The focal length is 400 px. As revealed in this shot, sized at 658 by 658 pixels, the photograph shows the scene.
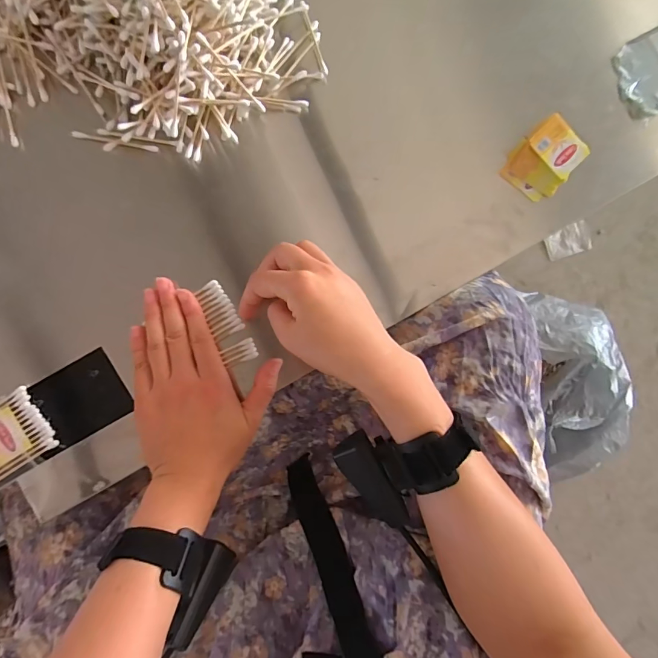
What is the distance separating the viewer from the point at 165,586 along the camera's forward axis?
0.820 feet

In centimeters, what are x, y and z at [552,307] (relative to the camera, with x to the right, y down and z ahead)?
(46.5, -4.5, 82.5)

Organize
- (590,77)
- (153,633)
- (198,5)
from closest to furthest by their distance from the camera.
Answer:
(153,633) → (198,5) → (590,77)

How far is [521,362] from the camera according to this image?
0.32 m

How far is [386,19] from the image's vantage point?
478 mm

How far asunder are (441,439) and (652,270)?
0.98m

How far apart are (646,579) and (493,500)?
1.03 m

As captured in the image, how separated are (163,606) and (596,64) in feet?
1.89

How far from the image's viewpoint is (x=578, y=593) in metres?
0.25

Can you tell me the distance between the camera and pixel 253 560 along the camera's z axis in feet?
1.26

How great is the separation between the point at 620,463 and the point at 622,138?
31.45 inches

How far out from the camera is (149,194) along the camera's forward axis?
1.63 m

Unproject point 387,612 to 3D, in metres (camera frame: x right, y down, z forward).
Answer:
(0.046, 0.222, 0.310)

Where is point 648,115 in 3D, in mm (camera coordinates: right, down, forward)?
(307, -205, 381)

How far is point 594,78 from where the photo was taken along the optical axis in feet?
1.25

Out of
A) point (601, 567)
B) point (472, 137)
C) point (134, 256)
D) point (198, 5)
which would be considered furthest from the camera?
point (134, 256)

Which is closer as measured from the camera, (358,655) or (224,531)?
(358,655)

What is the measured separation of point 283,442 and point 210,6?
0.39m

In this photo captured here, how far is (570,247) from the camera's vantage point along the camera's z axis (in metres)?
0.90

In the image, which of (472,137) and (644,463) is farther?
(644,463)

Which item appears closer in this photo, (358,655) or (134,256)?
(358,655)

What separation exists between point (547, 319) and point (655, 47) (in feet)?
1.66

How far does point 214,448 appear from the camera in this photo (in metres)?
0.31
